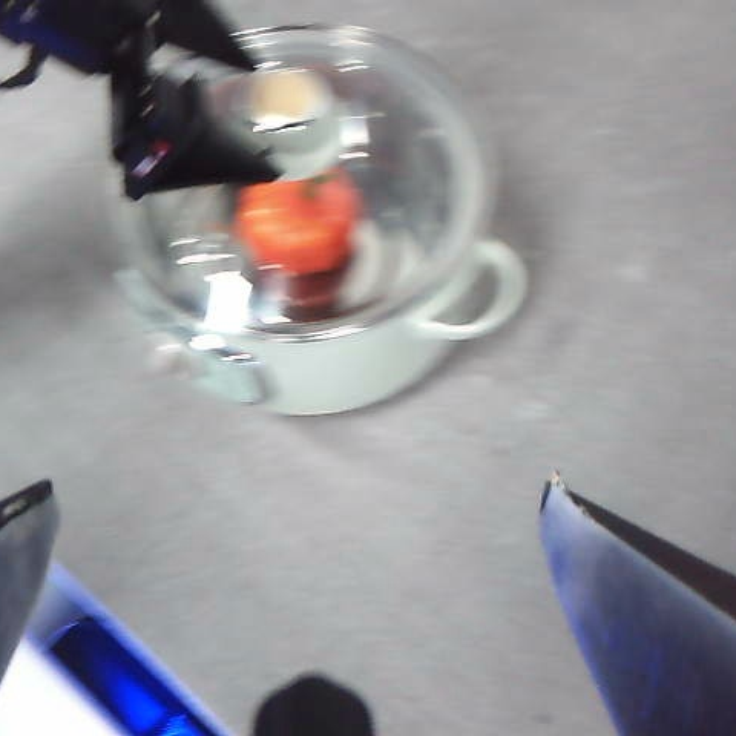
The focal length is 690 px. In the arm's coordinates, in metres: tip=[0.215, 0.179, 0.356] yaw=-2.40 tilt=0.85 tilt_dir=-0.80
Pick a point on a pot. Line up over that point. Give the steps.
Pot: pixel (336, 376)
Spot straight below the gripper: (311, 658)
Error right in the picture ≈ 0.015 m
Error up in the picture ≈ 0.151 m
Picture right, in the arm's axes = (cos(yaw), sin(yaw)) = (cos(-2.40), sin(-2.40)) = (-0.737, -0.675)
Picture up, in the arm's axes = (-sin(yaw), cos(yaw)) = (0.675, -0.737)
Move = error right × picture right + error up × picture up = 0.015 × (-0.737, -0.675) + 0.151 × (0.675, -0.737) = (0.091, -0.121) m
Target = tip + move = (0.215, 0.179) + (0.091, -0.121) = (0.306, 0.058) m
Length of the move = √(0.091² + (-0.121)²) = 0.151 m
Lined up already (within 0.02 m)? 0.151 ≥ 0.02, so no
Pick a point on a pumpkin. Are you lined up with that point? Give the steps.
Pumpkin: pixel (299, 224)
Spot straight below the gripper: (311, 658)
Error right in the picture ≈ -0.009 m
Error up in the picture ≈ 0.252 m
Picture right, in the arm's axes = (cos(yaw), sin(yaw)) = (cos(-2.40), sin(-2.40)) = (-0.737, -0.675)
Picture up, in the arm's axes = (-sin(yaw), cos(yaw)) = (0.675, -0.737)
Move = error right × picture right + error up × picture up = -0.009 × (-0.737, -0.675) + 0.252 × (0.675, -0.737) = (0.177, -0.180) m
Target = tip + move = (0.215, 0.179) + (0.177, -0.180) = (0.392, -0.001) m
Length of the move = √(0.177² + (-0.180)²) = 0.252 m
Lined up (within 0.02 m)? 0.252 ≥ 0.02, so no
